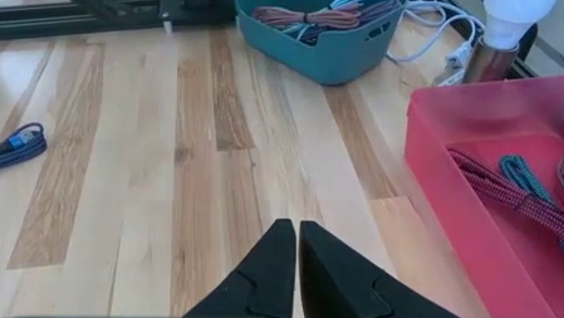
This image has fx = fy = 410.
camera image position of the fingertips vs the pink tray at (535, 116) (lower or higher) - lower
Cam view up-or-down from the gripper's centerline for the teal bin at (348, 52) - up
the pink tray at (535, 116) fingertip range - 16.4 inches
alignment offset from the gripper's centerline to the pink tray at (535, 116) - right 10.7 inches and down 1.6 inches
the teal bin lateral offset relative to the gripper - right 3.6 inches
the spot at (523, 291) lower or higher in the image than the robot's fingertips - lower
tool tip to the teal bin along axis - 15.1 inches
